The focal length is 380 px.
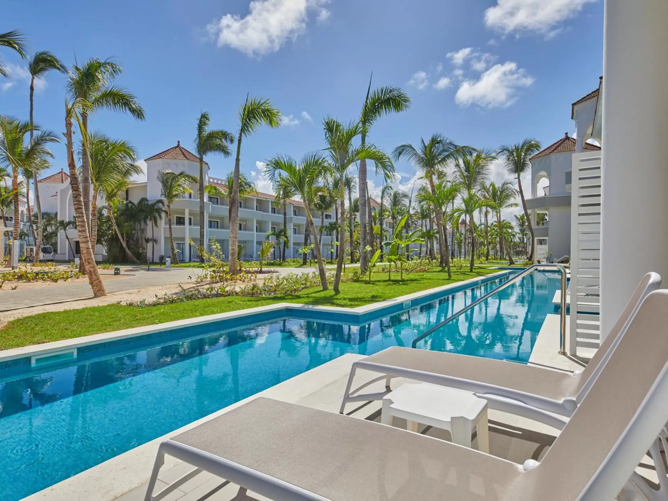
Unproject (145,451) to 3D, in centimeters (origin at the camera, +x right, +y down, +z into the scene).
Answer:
(-137, 147, 274)

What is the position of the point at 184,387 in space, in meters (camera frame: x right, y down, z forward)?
(-1.87, 1.72, 4.71)

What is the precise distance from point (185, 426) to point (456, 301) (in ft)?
34.8

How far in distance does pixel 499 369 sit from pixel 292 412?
1.71 metres

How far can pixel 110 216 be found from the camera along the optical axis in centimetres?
3132

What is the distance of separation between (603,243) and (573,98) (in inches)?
1000

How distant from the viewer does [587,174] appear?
5.02m

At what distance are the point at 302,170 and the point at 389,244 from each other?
222 inches

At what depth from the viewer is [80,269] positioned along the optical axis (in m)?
19.6

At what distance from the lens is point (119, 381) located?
494cm

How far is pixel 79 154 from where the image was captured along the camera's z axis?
55.2 ft

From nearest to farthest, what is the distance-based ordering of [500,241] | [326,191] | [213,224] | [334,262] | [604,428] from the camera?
1. [604,428]
2. [326,191]
3. [334,262]
4. [213,224]
5. [500,241]

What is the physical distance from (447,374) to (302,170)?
9868mm

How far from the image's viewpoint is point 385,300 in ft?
34.6

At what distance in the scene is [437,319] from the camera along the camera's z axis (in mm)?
9455

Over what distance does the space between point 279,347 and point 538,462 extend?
544 centimetres

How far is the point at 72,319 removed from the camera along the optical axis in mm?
7771

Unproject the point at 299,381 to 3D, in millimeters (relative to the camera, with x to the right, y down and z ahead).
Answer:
(-376, 1446, 4173)

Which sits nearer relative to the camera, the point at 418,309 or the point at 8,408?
the point at 8,408

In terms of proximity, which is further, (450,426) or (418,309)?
(418,309)

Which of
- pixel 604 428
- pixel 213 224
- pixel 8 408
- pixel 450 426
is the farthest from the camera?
pixel 213 224

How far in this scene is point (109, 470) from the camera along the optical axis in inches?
97.2

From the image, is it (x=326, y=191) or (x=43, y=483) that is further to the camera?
(x=326, y=191)
